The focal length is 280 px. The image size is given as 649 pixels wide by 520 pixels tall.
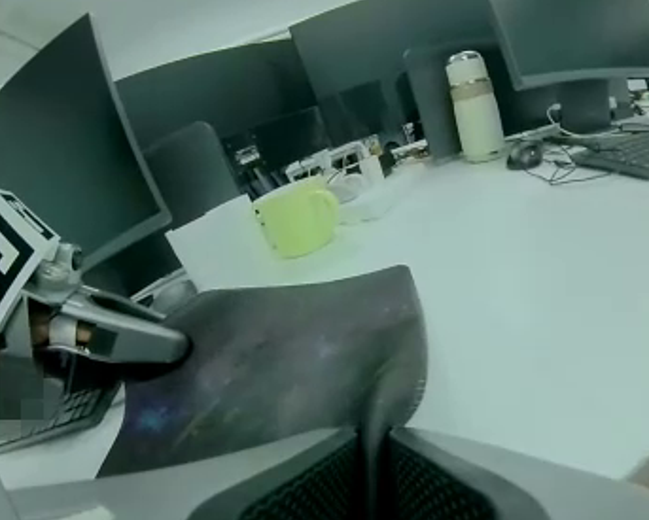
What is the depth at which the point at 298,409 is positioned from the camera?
145 millimetres

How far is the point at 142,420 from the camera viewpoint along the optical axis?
169mm

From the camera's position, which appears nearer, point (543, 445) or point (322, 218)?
point (543, 445)

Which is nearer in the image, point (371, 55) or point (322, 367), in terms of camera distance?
point (322, 367)

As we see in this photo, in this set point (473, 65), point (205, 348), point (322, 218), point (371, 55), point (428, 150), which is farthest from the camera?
point (371, 55)

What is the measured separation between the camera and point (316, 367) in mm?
160

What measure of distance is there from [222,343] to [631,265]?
0.299 metres

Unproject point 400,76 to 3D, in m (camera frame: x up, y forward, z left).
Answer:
(0.493, 0.683, -0.184)

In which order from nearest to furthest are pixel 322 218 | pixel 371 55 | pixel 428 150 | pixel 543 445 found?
1. pixel 543 445
2. pixel 322 218
3. pixel 428 150
4. pixel 371 55

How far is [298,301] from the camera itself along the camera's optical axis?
0.221 meters

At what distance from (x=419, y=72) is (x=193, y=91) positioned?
0.548 metres

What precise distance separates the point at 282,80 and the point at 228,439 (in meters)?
0.895

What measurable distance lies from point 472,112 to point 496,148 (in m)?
0.084

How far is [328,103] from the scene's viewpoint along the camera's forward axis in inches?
29.20

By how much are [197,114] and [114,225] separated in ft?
1.545

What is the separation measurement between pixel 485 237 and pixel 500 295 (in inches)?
3.75

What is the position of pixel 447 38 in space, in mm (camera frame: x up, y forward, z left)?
(596, 618, -298)

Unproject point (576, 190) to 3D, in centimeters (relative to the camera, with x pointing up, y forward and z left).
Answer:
(9.0, 25.1, -28.4)

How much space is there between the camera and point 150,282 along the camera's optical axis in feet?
1.923

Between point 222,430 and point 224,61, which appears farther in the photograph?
point 224,61

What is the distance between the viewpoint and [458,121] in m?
0.493

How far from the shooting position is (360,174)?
19.58 inches

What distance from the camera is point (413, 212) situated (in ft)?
1.232
